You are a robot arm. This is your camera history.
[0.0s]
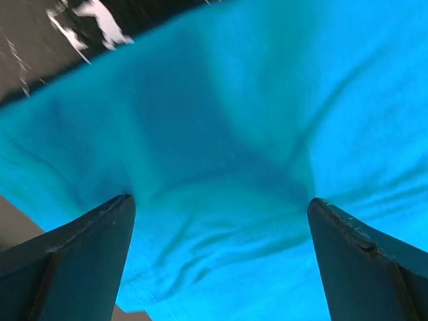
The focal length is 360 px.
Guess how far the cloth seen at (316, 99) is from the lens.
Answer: 13.0cm
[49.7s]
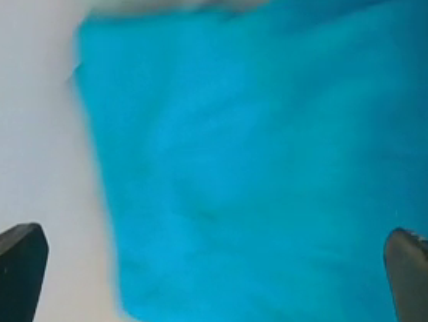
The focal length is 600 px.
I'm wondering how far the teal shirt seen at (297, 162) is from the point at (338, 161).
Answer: 1.9cm
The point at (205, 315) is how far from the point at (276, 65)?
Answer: 14.2cm
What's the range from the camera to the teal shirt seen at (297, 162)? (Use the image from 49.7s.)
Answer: 26.2cm
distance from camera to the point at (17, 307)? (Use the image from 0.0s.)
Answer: 6.8cm
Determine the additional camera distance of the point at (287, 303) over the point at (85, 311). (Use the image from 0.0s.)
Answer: 9.3cm
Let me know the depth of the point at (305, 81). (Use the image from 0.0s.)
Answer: 12.6cm
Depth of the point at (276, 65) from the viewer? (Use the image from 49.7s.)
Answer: 25.6cm
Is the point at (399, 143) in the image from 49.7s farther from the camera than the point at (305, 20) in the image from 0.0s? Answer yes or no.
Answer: yes
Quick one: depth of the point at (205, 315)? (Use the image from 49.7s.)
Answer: 32.0cm
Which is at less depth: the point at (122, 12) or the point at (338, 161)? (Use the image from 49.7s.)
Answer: the point at (338, 161)
